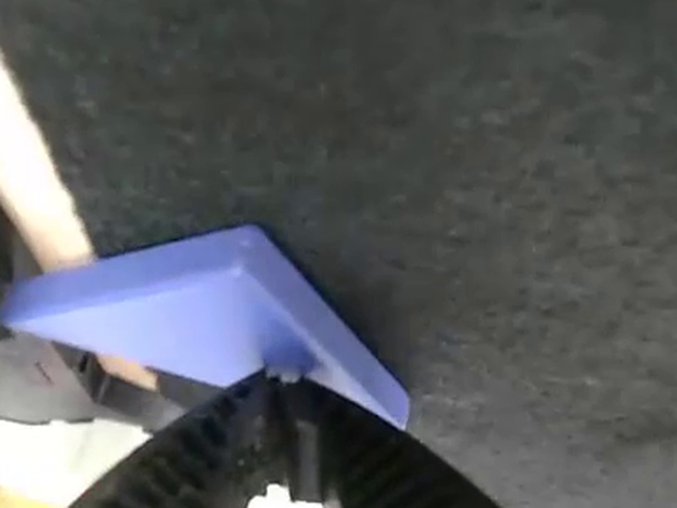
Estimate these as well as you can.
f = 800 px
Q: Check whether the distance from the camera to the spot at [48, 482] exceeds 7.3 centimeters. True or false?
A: True.
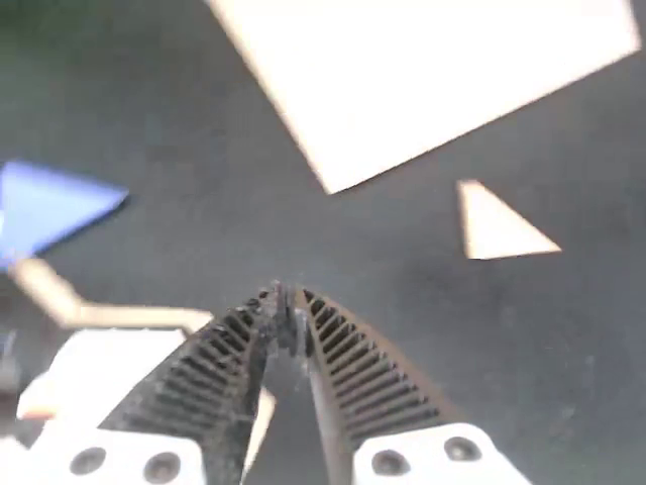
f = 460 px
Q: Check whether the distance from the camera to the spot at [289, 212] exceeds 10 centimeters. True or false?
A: True.
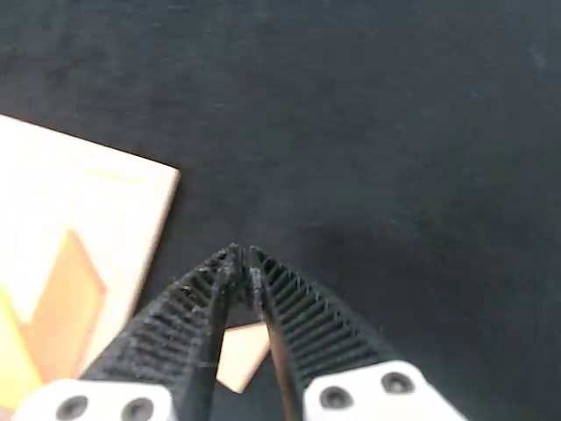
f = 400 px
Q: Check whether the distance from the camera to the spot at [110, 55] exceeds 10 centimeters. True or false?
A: True.
